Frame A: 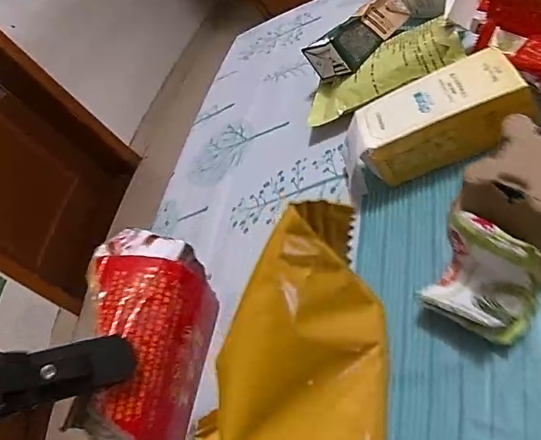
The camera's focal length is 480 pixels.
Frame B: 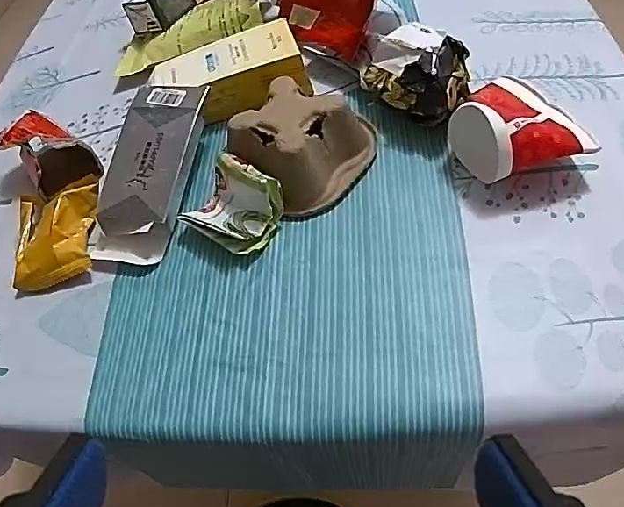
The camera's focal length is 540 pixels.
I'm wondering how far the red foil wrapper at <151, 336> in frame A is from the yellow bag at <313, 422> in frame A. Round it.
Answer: about 0.13 m
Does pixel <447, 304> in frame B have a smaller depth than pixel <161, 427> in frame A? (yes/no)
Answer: no
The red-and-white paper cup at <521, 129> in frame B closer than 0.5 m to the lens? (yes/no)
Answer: yes
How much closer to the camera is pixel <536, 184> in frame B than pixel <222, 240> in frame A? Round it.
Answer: 0.07 m
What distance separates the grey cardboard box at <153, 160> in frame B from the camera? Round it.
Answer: about 0.35 m
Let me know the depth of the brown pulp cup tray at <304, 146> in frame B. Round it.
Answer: about 0.32 m
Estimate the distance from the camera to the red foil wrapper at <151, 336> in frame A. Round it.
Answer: about 0.19 m
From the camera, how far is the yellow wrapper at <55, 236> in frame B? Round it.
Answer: about 0.34 m
